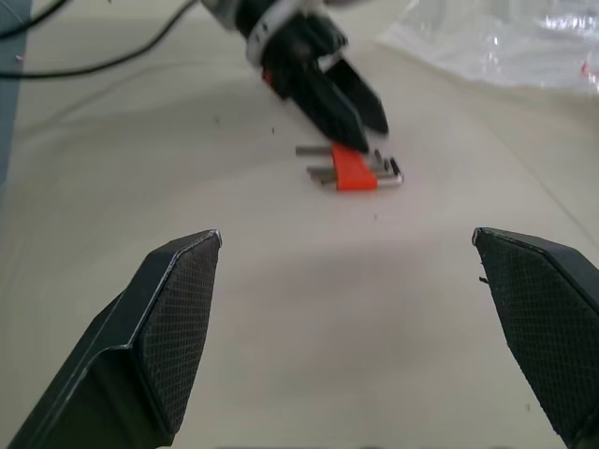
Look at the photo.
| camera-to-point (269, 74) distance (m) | 0.264 |
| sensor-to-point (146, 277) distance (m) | 0.070 |
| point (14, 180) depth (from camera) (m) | 0.235 |
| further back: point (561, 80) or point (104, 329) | point (561, 80) |
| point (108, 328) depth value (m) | 0.060 |
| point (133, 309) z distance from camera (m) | 0.063 |
